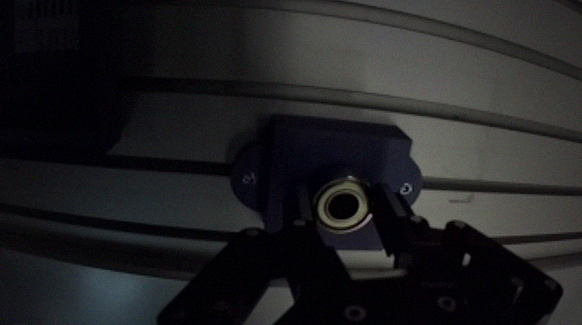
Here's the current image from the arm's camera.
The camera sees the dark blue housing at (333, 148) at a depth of 0.180 meters.
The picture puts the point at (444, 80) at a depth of 0.193 meters.
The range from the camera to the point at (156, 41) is 0.173 meters.
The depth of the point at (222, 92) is 0.192 meters.
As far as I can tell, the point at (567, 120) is 0.208 meters from the camera.
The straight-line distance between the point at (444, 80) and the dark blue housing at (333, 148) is 0.084 meters.
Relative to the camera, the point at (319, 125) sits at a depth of 0.184 meters.
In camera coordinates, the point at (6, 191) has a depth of 0.201 meters.
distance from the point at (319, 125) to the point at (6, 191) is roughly 0.239 meters
